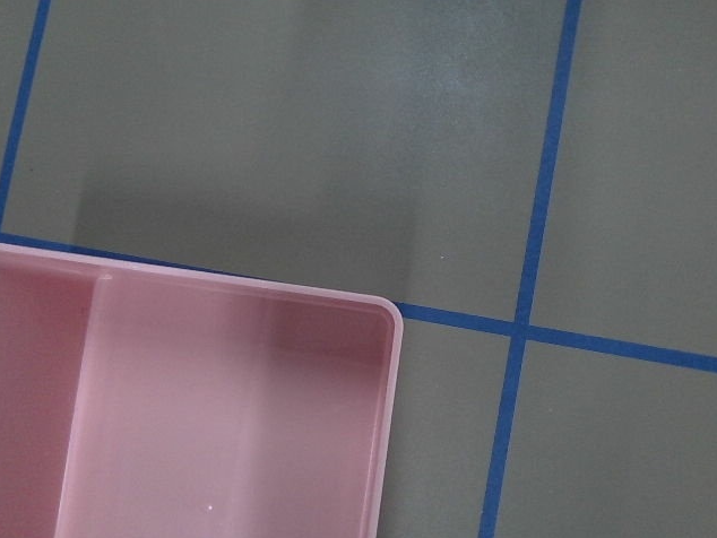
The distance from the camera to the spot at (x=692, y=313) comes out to 34.9 centimeters.
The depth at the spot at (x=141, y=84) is 40.1 centimeters.
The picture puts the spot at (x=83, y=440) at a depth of 38.6 centimeters.
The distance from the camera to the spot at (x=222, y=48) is 39.6 centimeters.
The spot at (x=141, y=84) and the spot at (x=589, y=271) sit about 35.7 centimeters from each other.
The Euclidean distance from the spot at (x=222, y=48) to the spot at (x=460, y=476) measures 35.7 centimeters.
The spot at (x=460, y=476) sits 35.9 centimeters from the camera.
